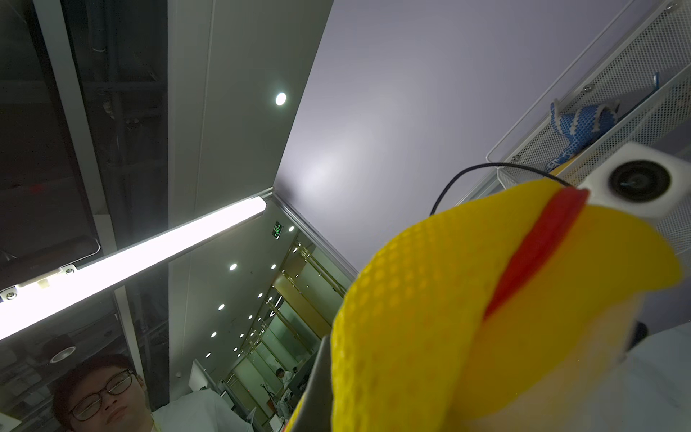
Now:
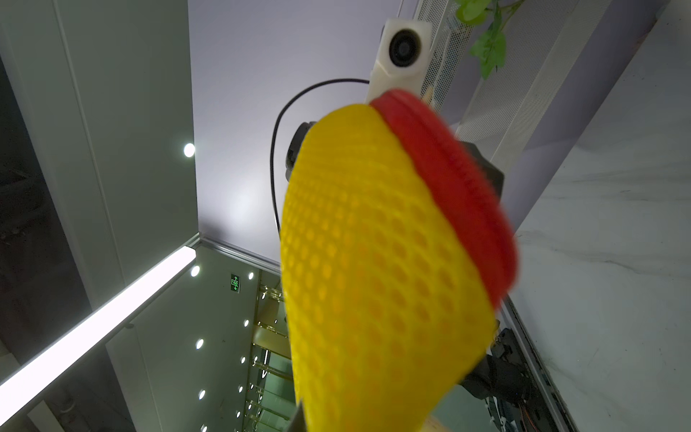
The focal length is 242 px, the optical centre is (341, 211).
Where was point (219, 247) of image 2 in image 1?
[283, 206]
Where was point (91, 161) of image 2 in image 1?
[202, 81]
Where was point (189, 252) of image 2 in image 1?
[258, 201]
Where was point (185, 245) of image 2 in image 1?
[258, 195]
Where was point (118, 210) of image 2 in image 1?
[208, 131]
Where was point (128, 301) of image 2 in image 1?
[202, 227]
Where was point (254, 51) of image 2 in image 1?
[389, 35]
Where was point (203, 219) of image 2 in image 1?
[279, 178]
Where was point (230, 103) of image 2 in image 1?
[344, 80]
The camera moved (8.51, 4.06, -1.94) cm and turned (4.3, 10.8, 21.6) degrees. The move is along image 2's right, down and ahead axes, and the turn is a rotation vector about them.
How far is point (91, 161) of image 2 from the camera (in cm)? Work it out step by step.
Same point in image 1: (202, 81)
Lens distortion: small, but non-square pixels can throw off triangulation
Depth by eye ≈ 154.2 cm
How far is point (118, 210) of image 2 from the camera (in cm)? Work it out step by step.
Same point in image 1: (208, 131)
Lens distortion: small
Without the rotation = (208, 131) rotated by (-4.3, -10.8, -21.6) degrees = (124, 211)
Disparity in x = 124 - 118 = 6 px, too small to triangulate
Depth by eye ≈ 182.2 cm
